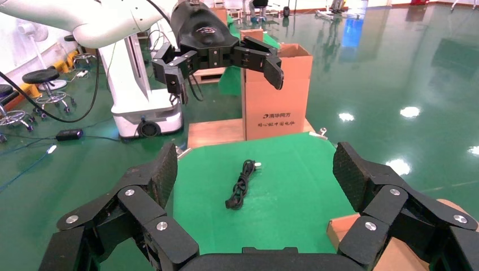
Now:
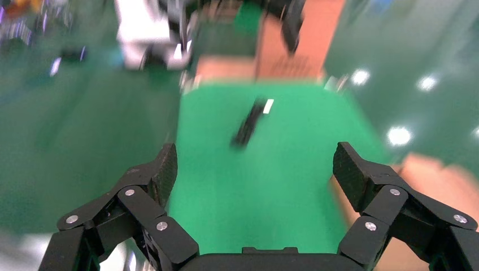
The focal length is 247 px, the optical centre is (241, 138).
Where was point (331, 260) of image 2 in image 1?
on the gripper
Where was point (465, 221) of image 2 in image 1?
on the gripper
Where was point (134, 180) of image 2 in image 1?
on the gripper
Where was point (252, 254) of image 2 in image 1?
on the gripper
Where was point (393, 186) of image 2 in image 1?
on the gripper
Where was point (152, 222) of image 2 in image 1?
on the gripper
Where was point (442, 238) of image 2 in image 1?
on the gripper
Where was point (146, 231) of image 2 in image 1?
on the gripper
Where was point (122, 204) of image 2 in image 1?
on the gripper
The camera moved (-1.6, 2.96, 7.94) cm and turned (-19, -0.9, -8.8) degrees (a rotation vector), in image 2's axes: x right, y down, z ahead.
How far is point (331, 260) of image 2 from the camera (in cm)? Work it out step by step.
Match in image 1: it moves with the camera, so can't triangulate
Depth: about 6.9 cm
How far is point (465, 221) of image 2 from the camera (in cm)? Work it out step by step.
Match in image 1: it moves with the camera, so can't triangulate
Depth: about 8.6 cm
